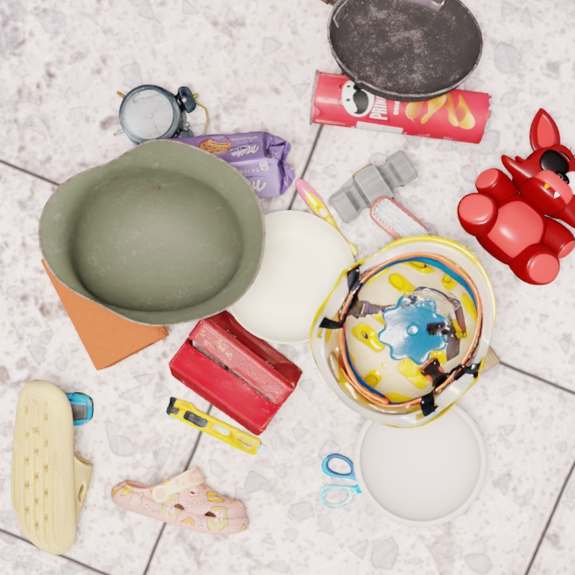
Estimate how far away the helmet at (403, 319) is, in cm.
102.5
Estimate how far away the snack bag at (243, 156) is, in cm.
107.6
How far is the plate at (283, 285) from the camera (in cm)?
109.4
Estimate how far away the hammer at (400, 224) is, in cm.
109.2
